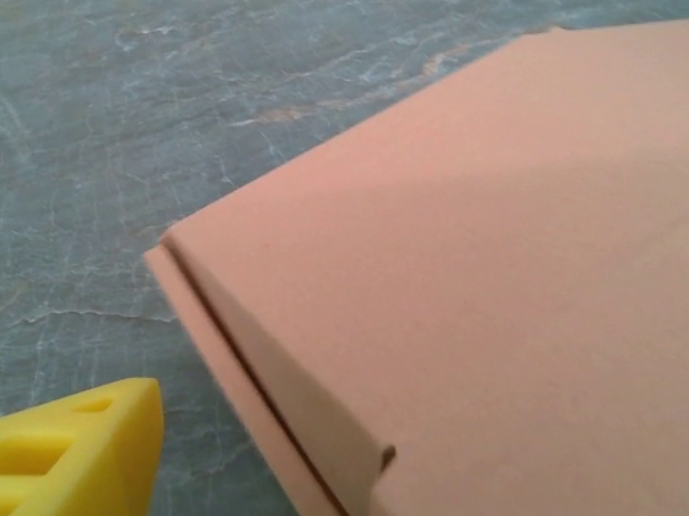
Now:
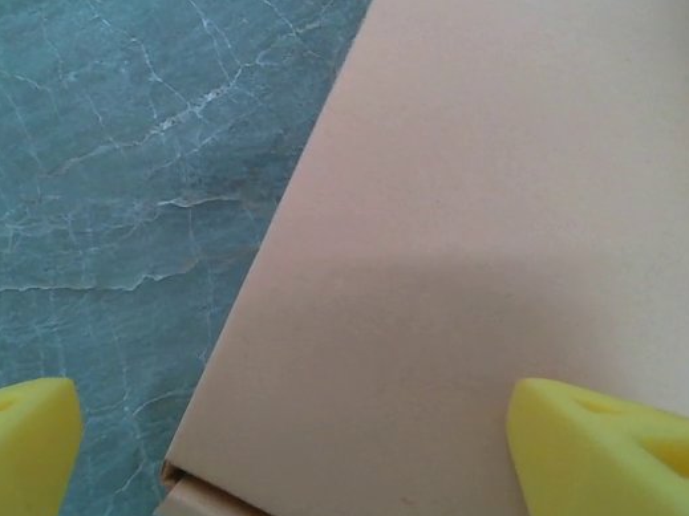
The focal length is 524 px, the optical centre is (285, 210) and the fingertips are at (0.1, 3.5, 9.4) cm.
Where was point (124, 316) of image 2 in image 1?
[156, 341]
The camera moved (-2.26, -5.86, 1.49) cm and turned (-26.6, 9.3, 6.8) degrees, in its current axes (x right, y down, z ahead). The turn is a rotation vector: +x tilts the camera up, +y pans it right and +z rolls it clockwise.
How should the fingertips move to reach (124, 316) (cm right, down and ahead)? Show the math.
In image 1: (156, 341)
Lens distortion: small
Corrected for the turn = (156, 341) rotated by (26.6, -9.3, -6.8) degrees = (65, 114)
Disparity in y = 114 - 316 = -202 px
Pixels from centre = 114 - 210 = -96 px
Depth = (focal length * move down - pixels from centre * move ahead) / disparity = (524 * (-5.86) - (-96) * 1.49) / (-202) = (-3070.64 - (-143.04)) / (-202) = -2927.6 / (-202) = 14.5 cm
Right of the camera = (x - centre x) * depth / focal length = (124 - 285) * 14.5 / 524 = -4.5 cm
Down from the camera = (y - centre y) * depth / focal length = (316 - 210) * 14.5 / 524 = 2.9 cm
Offset = (right, down, depth) - fingertips = (-4.5, 2.9, 14.5) - (0.1, 3.5, 9.4) = (-4.6, -0.6, 5.1) cm
Is that point where the fingertips would close? no
